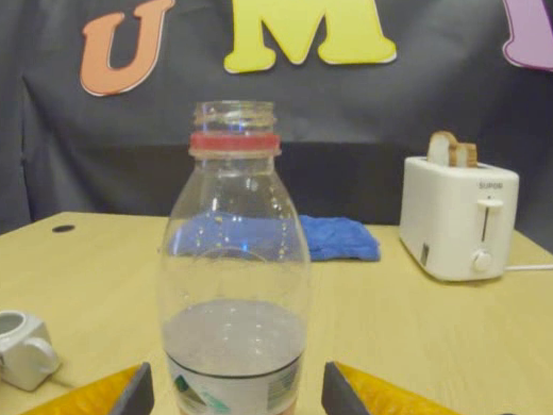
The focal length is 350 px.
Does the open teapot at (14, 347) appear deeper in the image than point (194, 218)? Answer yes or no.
Yes
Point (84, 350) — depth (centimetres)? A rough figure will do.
26 centimetres
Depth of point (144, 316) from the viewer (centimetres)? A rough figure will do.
33 centimetres
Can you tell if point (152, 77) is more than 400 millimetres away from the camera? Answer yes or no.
Yes
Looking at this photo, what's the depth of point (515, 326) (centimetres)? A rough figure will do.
29 centimetres
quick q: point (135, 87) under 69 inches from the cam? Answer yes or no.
Yes
